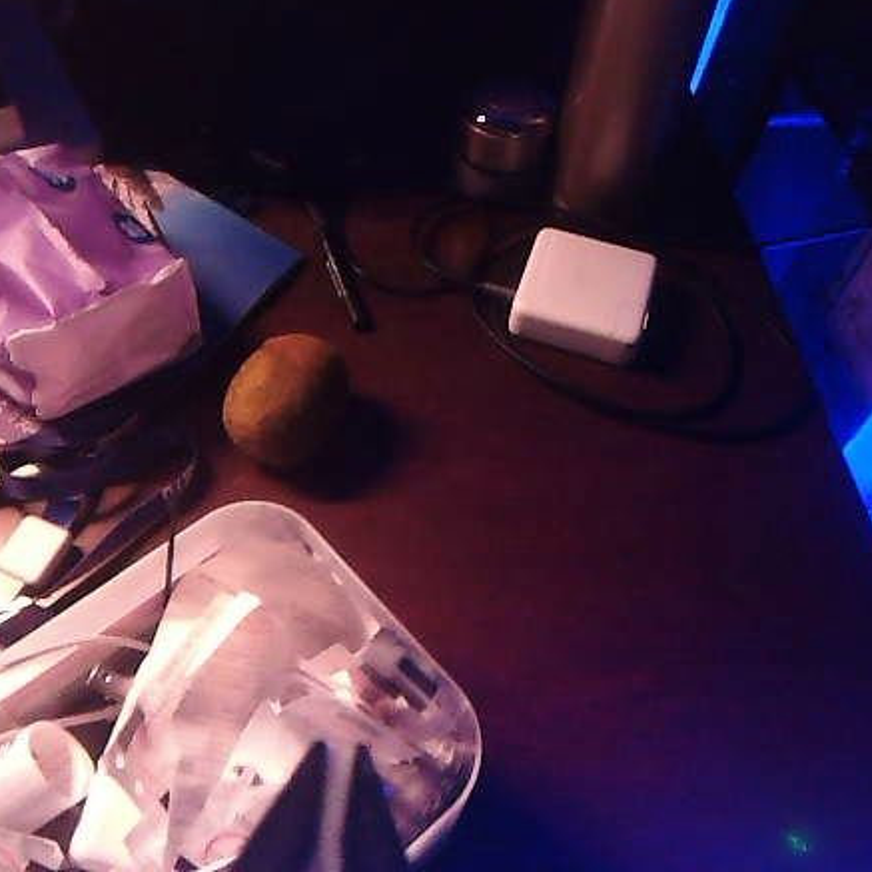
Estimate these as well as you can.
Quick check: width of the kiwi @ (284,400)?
2.4 in
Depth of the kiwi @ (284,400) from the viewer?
17.7 in
